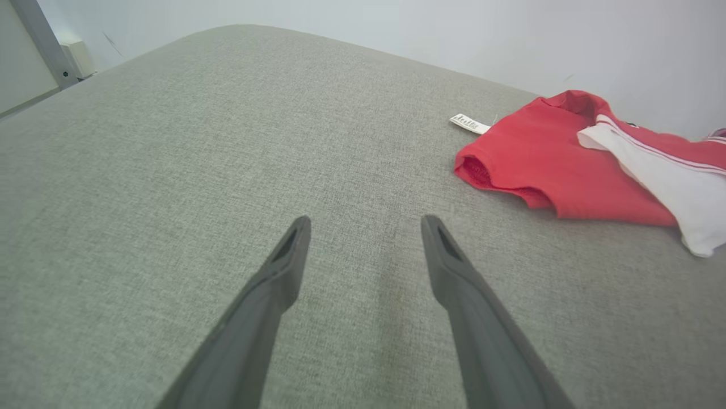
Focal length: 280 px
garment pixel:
x=568, y=165
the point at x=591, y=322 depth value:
0.146 meters
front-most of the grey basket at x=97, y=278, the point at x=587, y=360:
not in view
